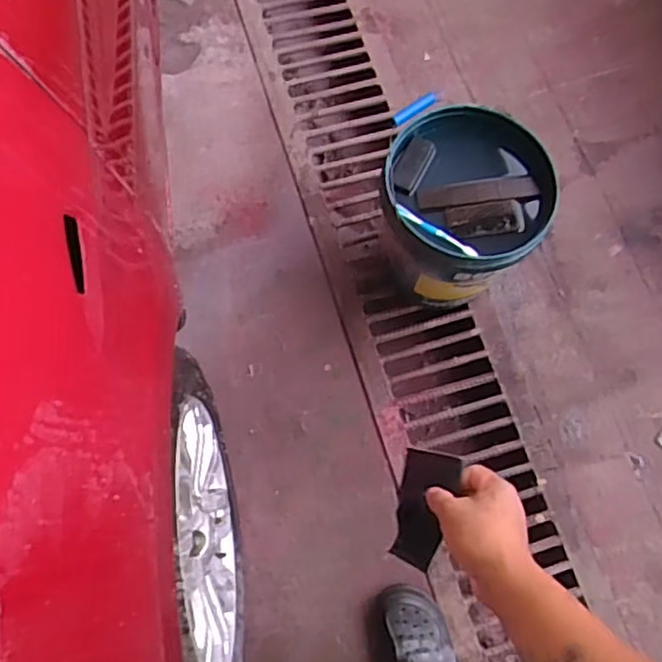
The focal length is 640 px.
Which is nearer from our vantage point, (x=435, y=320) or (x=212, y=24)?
(x=435, y=320)

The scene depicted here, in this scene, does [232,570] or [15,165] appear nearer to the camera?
[15,165]

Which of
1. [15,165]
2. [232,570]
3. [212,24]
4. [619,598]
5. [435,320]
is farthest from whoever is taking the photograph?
[212,24]

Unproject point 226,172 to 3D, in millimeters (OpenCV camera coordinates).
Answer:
(-253, -381, 1543)

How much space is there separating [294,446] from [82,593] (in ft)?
2.756

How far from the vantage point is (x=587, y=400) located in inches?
54.93

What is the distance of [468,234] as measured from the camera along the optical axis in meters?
1.206

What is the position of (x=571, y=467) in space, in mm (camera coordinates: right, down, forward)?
(504, 285, 1339)

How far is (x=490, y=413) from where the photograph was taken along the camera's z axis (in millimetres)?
1403

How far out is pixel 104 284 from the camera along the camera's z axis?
624mm

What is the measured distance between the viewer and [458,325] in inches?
57.50

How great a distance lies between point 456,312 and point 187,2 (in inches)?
44.36

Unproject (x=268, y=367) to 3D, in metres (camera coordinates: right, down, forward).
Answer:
(-0.134, 0.078, 1.379)

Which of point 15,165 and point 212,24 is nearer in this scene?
point 15,165

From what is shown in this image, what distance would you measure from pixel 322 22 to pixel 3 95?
1467 millimetres

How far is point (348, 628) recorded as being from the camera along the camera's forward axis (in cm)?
120.0

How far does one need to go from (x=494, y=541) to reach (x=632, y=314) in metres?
1.169

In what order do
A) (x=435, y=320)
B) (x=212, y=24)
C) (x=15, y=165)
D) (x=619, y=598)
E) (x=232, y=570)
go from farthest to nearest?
(x=212, y=24)
(x=435, y=320)
(x=619, y=598)
(x=232, y=570)
(x=15, y=165)

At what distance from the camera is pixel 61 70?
62.0cm

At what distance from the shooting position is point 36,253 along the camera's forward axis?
524 millimetres

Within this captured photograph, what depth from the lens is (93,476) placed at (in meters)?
0.528

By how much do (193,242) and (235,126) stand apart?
32.9 cm

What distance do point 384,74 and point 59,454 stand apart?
1473mm
